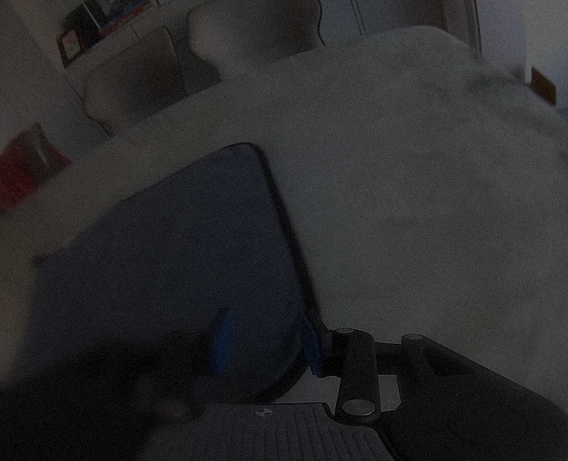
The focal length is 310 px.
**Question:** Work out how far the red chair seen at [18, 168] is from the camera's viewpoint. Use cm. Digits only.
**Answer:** 90

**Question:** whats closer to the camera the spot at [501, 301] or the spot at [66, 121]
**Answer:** spot at [501, 301]

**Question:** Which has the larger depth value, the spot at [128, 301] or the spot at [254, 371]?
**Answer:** spot at [128, 301]

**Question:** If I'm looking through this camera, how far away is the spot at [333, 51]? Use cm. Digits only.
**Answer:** 45

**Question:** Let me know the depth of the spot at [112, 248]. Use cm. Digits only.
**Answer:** 31

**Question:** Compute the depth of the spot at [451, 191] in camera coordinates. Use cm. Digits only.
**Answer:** 21

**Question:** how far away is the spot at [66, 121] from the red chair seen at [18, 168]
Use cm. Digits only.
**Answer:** 41

